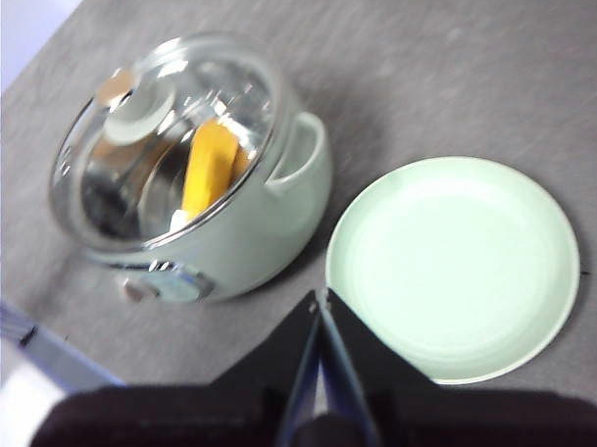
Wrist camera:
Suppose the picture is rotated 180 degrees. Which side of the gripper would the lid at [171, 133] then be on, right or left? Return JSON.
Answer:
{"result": "right"}
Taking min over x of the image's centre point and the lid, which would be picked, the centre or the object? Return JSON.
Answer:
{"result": "the object"}
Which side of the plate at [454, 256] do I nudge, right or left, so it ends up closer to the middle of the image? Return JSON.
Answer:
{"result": "right"}
